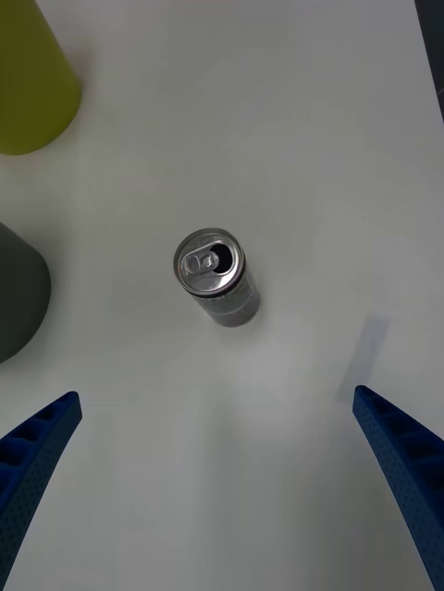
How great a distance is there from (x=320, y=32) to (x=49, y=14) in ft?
1.385

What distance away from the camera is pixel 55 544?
1.070 ft

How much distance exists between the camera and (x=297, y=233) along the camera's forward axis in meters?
0.363

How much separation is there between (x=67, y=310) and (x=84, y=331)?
3.4 cm

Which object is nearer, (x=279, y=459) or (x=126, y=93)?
(x=279, y=459)

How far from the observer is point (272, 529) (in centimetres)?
29.2

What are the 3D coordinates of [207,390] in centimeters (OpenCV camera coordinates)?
(-1.2, 8.6, 33.6)

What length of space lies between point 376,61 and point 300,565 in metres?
0.504

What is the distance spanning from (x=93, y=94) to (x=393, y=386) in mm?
505

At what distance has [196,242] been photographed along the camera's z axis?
0.267 m

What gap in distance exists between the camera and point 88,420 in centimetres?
35.3

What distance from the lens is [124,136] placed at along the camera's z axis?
1.482 feet

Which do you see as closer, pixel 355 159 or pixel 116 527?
pixel 116 527

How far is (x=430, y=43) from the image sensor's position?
39.9cm

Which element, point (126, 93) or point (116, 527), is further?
point (126, 93)

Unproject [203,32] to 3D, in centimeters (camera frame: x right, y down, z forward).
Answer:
(-2.4, -35.1, 47.6)

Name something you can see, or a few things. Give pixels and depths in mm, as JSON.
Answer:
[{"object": "can", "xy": [215, 277], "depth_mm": 258}]

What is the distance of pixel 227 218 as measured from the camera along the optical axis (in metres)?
0.385
